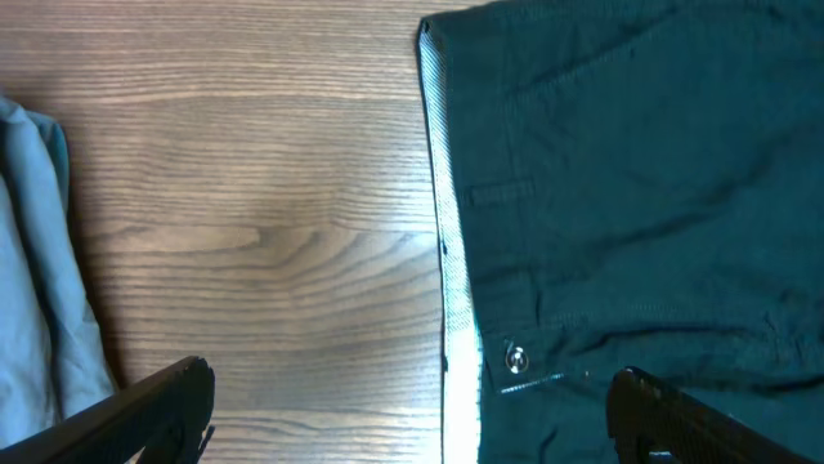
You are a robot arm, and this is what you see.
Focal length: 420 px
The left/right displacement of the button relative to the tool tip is 7.0 cm right.
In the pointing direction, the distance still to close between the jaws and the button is 14.6 cm.
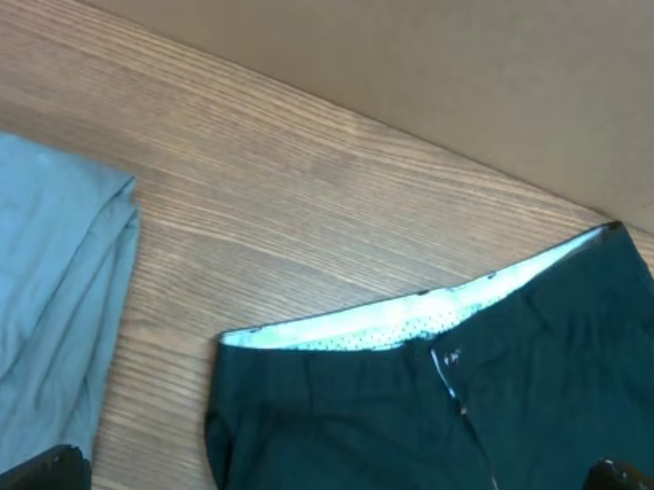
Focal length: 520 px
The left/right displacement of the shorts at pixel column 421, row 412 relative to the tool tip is 7.0 cm right.
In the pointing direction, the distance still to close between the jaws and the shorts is 28.2 cm.
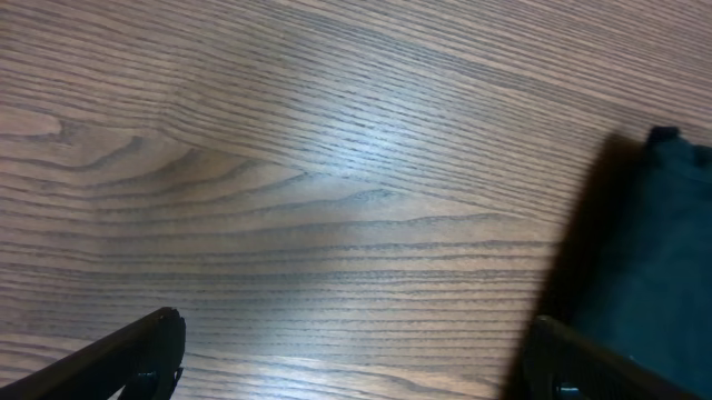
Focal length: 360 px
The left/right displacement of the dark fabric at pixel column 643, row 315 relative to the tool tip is 18.5 cm right.
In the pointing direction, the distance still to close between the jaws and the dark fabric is 10.4 cm.
